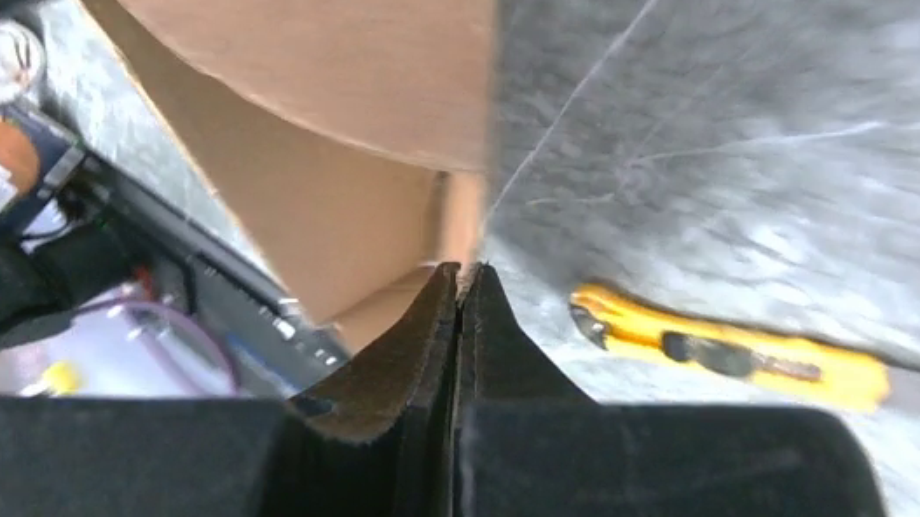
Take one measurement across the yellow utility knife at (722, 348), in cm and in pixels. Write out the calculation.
True size ≈ 13.1 cm
Opposite edges: (569, 308), (888, 392)
Apparent size = √((888 - 569)² + (392 - 308)²) = 330 px
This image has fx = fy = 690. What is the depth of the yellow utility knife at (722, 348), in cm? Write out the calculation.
Distance from the camera = focal length × true size / apparent size = 690 × 13.1 / 330 = 27.4 cm
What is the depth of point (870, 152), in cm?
22.5
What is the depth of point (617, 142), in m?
0.280
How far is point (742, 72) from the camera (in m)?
0.239
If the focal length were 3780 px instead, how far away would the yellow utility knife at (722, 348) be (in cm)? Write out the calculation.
Distance from the camera = focal length × true size / apparent size = 3780 × 13.1 / 330 = 150.1 cm
